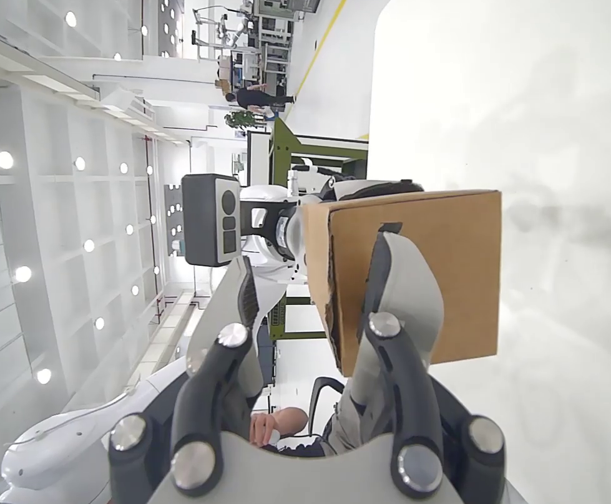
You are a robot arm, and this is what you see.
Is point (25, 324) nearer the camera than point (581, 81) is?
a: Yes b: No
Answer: b
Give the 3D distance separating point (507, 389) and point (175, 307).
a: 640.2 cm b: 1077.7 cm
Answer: a
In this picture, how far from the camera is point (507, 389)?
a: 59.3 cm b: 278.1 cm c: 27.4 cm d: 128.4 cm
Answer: c
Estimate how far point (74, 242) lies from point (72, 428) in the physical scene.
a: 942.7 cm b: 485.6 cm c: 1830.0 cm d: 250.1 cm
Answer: b
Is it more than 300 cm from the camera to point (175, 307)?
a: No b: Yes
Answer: b
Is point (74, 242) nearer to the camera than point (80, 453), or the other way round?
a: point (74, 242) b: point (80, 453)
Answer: b
